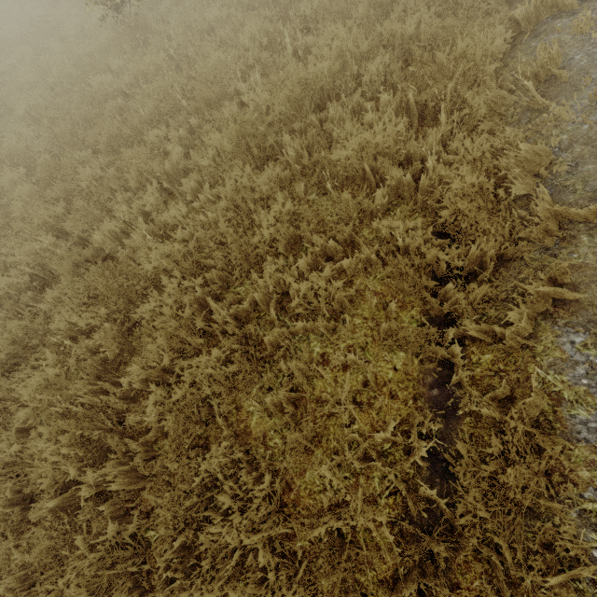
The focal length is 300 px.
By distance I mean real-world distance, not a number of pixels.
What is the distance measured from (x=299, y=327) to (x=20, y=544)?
358cm

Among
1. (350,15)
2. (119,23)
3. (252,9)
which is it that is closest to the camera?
(350,15)

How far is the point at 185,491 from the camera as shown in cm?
263

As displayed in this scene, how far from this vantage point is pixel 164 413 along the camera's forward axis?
3010 mm

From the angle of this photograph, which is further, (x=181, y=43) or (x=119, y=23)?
(x=119, y=23)

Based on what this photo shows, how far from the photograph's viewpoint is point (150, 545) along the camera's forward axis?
8.77 ft

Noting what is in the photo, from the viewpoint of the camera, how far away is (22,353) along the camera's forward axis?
3898mm

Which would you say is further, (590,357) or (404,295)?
(404,295)

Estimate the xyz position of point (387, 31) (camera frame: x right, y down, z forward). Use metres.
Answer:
(1.24, -3.71, 4.14)

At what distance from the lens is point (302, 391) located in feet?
9.42

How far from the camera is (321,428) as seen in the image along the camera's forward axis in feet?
8.80

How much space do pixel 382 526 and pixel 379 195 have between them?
121 inches

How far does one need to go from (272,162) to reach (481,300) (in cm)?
334

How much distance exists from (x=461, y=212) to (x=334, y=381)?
2.10 metres

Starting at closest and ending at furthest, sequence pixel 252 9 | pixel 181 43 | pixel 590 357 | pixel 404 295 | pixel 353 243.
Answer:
pixel 590 357 → pixel 404 295 → pixel 353 243 → pixel 181 43 → pixel 252 9

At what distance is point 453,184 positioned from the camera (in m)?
2.80

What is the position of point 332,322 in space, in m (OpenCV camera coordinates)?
(0.33, 0.23, 2.89)

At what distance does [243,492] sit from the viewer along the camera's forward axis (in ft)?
8.32

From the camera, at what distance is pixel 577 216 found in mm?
2414

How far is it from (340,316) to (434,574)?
2.03m

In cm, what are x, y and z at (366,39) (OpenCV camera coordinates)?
(96, -366, 422)

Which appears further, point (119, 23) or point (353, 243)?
point (119, 23)

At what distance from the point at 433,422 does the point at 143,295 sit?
12.1 ft
